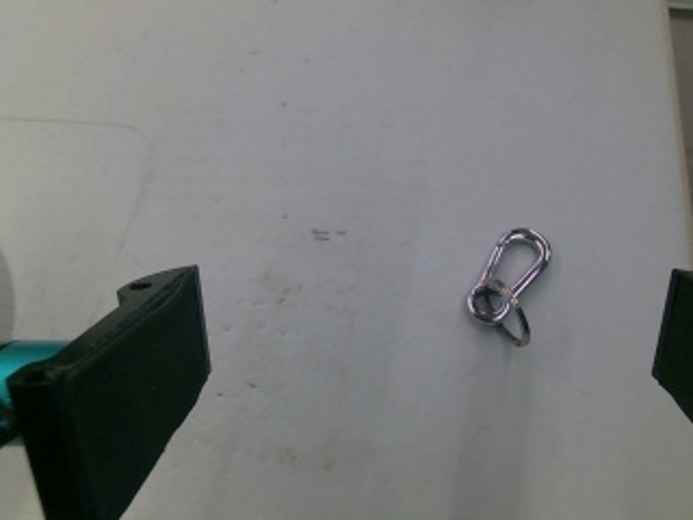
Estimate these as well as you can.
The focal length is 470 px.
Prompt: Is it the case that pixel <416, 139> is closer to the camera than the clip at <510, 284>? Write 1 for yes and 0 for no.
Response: 0

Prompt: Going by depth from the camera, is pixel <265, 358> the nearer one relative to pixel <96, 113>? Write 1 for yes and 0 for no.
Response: 1

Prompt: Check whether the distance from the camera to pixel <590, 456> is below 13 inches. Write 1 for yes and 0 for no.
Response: 1

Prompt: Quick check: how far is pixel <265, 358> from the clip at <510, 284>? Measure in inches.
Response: Estimated: 4.4 inches.

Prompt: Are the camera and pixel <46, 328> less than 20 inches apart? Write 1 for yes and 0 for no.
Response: 1

